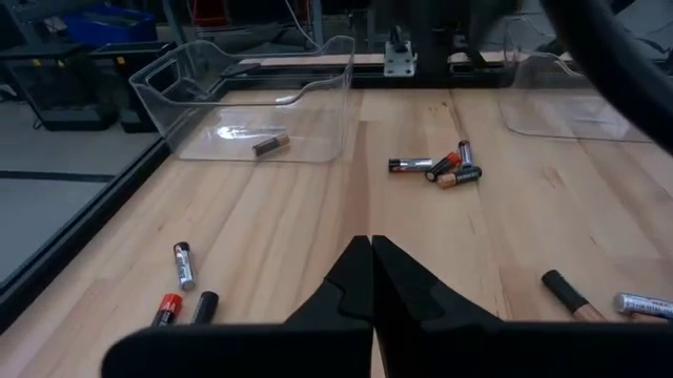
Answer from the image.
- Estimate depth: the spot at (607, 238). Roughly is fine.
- 297 millimeters
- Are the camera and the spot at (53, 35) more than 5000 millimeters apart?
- no
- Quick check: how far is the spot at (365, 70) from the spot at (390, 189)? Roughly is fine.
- 329 millimeters
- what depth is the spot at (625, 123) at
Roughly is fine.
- 438 millimeters
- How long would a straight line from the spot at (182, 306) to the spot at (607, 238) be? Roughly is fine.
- 365 millimeters
